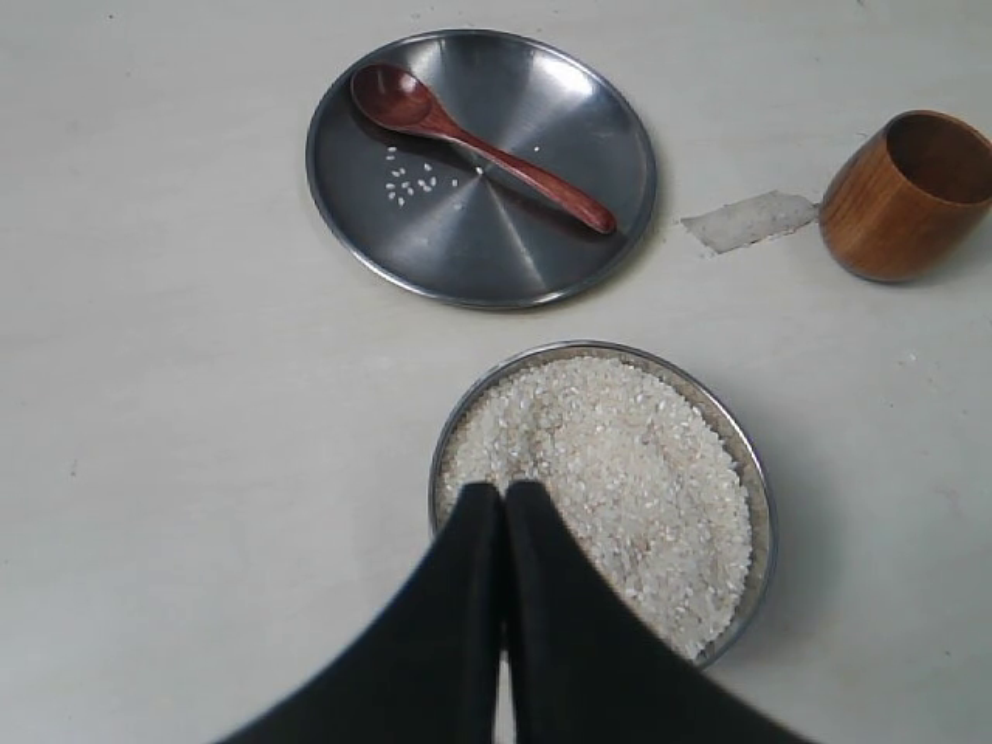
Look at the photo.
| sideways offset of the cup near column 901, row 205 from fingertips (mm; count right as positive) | 210 |
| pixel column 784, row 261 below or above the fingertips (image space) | above |
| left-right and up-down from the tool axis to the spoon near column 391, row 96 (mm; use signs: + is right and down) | (-62, -46) |
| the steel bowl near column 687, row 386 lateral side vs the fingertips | right |
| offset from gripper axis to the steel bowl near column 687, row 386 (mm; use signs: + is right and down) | (83, 65) |
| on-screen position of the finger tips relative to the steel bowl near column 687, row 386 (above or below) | below |
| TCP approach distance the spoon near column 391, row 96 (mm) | 375 |
